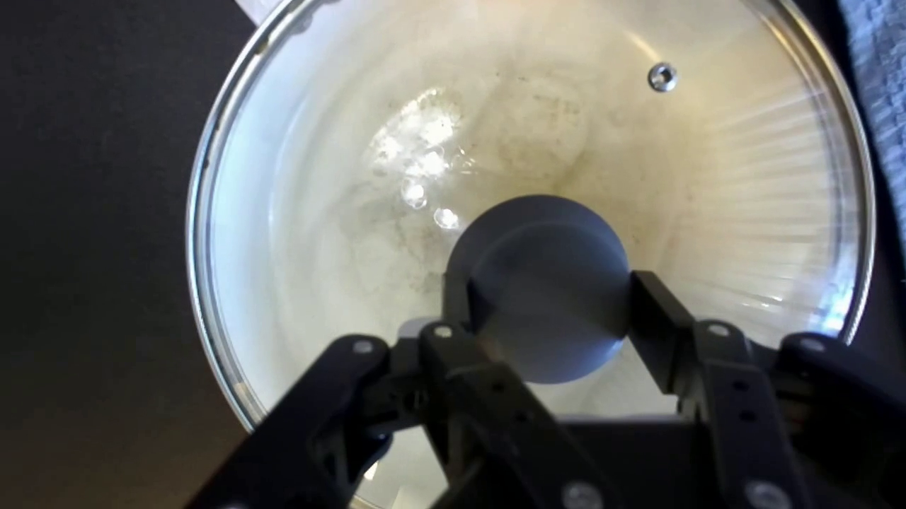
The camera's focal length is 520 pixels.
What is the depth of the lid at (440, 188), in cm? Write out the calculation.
Physical size: about 26.0 cm
Edges: (188, 225), (860, 129)
Apparent size = sqrt((860 - 188)^2 + (225 - 129)^2) = 679 px
Depth = focal length * physical size / apparent size = 520 * 26.0 / 679 = 19.9 cm
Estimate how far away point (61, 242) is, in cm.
29.4
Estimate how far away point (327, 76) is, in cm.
21.3
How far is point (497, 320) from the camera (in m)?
0.164
